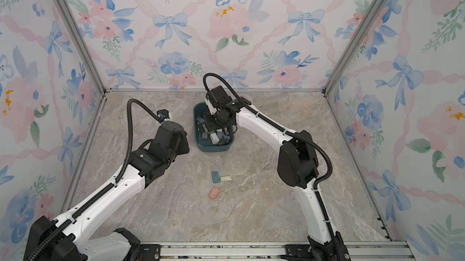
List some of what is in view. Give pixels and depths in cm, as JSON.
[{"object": "white eraser", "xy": [214, 139], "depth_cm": 101.7}, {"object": "pink eraser", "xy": [214, 193], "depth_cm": 88.1}]
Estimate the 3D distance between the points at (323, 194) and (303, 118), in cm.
36.4
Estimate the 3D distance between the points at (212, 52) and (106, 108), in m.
0.58
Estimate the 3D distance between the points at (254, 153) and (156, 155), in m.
0.53
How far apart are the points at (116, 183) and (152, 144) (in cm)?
14.0
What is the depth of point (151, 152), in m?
0.60
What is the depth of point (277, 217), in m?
0.84
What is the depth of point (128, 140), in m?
0.52
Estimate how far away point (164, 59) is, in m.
1.12
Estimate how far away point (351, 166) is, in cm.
96.6
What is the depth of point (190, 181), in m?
0.92
